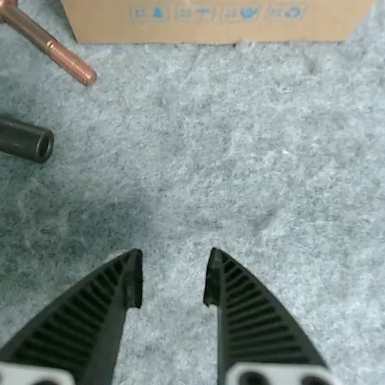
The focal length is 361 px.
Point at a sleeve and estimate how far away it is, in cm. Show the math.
Position in the image: (15, 136)
Opposite edges: (8, 153), (19, 120)
Size in pixels = √((19 - 8)² + (153 - 120)²) = 35 px
True size ≈ 1.7 cm
Distance = focal length · true size / size in pixels = 361 · 1.7 / 35 = 17.5 cm
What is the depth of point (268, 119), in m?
0.193
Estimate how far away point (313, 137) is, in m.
0.191
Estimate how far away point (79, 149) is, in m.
0.190
